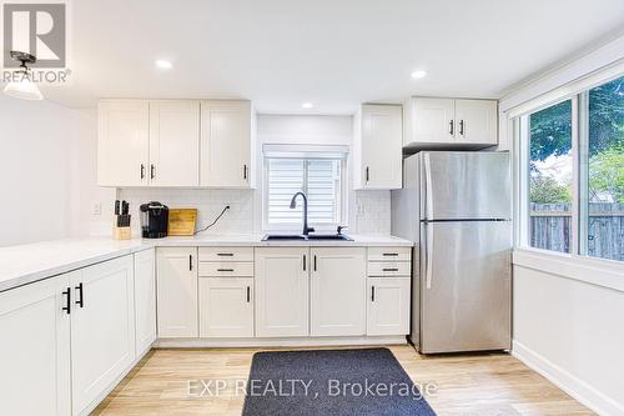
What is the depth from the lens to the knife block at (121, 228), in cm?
271.9
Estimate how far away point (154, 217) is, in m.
2.86
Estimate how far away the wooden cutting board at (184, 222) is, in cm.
310.0
